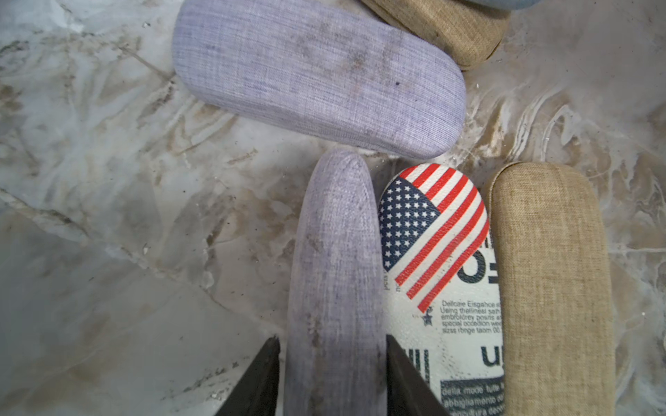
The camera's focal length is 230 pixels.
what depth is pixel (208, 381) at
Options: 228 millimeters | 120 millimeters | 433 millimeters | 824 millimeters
120 millimeters
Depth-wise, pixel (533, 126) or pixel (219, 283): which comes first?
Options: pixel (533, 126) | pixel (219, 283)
pixel (219, 283)
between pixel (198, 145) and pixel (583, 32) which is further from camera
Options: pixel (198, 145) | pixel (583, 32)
pixel (583, 32)
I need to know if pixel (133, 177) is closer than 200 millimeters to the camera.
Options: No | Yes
Yes
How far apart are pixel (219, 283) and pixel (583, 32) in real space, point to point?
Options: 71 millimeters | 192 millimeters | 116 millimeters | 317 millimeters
317 millimeters
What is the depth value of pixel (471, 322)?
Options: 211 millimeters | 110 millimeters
110 millimeters
